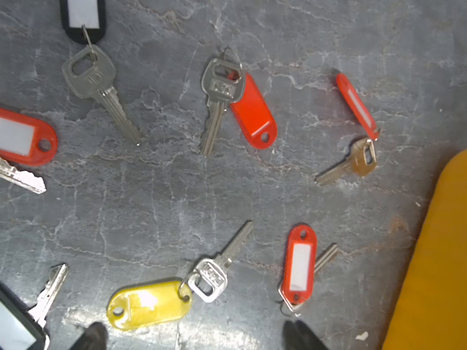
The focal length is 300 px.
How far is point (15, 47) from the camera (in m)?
0.146
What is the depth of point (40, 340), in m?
0.156
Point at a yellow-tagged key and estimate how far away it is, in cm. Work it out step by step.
Pixel: (152, 304)
Edges: (106, 313), (191, 295)
Apparent size = √((191 - 106)² + (313 - 295)²) = 87 px
Real size ≈ 4.9 cm
Distance from the camera = focal length × real size / apparent size = 300 × 4.9 / 87 = 16.9 cm
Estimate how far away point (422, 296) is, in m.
0.206
